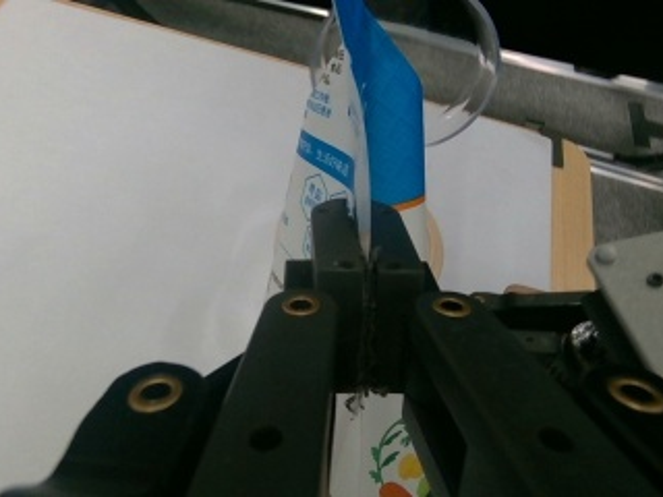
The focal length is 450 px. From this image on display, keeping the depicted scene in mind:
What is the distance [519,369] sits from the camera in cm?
6.4

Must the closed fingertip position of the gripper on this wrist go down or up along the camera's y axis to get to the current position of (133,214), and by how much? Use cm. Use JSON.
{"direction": "up", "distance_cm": 2.6}

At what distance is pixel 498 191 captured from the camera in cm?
36.3

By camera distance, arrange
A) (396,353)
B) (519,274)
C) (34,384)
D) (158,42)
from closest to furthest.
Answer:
(396,353), (34,384), (519,274), (158,42)

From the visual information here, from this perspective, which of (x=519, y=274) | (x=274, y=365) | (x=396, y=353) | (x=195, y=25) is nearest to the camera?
(x=274, y=365)

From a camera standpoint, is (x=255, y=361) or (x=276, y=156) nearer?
(x=255, y=361)

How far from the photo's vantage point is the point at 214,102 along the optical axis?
0.367m

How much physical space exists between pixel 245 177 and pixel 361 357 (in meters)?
0.266

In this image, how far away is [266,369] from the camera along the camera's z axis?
0.206 feet

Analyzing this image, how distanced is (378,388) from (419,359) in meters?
0.016

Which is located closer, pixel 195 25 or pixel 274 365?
pixel 274 365

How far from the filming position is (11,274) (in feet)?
0.905

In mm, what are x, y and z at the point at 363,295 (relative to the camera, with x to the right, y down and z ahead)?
(6, 9, 88)

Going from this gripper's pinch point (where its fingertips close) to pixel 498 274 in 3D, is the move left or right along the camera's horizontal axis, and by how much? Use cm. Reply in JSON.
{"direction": "right", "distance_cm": 11.3}

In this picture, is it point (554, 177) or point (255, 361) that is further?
point (554, 177)

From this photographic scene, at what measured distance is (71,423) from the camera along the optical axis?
9.49 inches

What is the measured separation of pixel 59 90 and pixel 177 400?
382 mm

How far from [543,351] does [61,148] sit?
1.117 ft

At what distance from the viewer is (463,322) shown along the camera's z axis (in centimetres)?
7.5

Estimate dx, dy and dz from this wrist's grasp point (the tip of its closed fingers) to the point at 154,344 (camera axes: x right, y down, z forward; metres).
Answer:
(-0.114, 0.056, 0.156)

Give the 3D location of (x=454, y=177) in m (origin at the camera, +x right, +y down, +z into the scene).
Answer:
(0.099, -0.057, 0.363)

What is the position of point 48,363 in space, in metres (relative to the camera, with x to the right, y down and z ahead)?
(-0.163, 0.066, 0.254)

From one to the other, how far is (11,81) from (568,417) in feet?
1.436

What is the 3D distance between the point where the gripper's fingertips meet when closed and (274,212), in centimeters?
21.9

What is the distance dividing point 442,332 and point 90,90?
0.382m

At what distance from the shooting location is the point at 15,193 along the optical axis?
30.3 cm

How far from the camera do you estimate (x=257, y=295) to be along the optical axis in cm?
29.2
